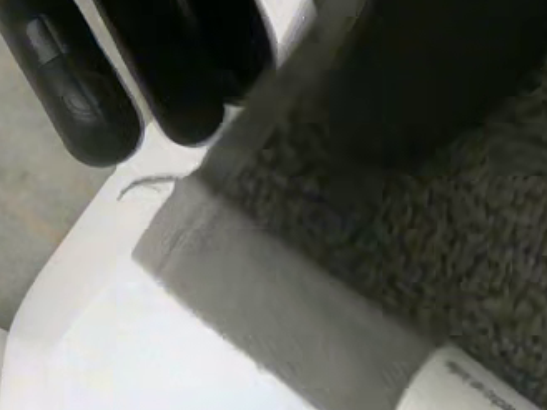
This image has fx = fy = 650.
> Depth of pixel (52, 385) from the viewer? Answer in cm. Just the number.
38.0
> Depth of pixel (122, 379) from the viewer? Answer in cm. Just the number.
31.0
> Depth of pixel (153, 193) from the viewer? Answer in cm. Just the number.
42.6
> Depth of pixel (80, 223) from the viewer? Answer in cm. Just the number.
53.2
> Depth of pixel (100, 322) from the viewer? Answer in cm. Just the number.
37.3
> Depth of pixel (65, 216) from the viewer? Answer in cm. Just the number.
54.2
